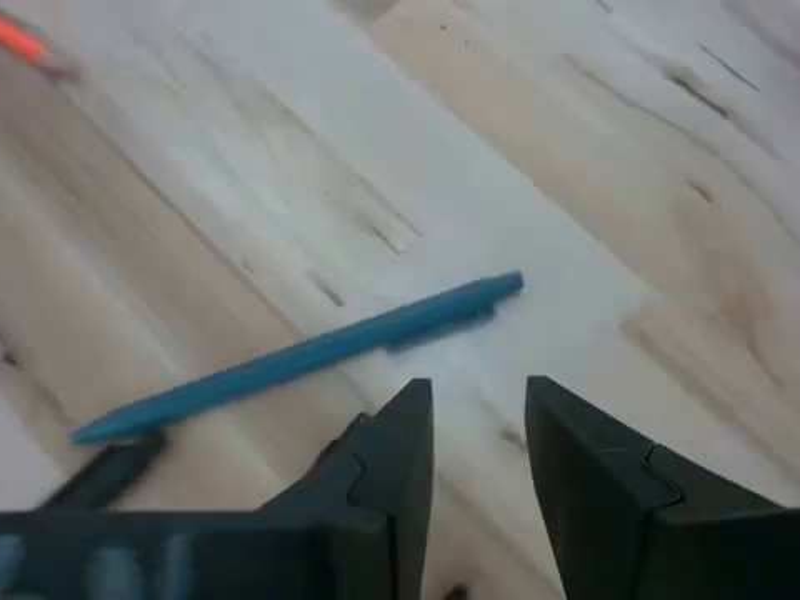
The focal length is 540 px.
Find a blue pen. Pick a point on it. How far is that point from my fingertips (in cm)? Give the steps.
Where the fingertips would meet: pixel (481, 393), depth: about 10.9 cm
Blue pen: pixel (462, 305), depth: about 17.6 cm
Forward = object depth - fingertip depth = 17.6 - 10.9 = 6.7 cm
Right of the fingertips: about 0.0 cm
Down from the fingertips: about -1.7 cm
Distance = sqrt(forward^2 + right^2 + down^2) = sqrt(6.7^2 + 0.0^2 + (-1.7)^2) = 6.9 cm
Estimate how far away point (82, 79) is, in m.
0.197
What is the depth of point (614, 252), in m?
0.193
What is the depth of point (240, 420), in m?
0.166
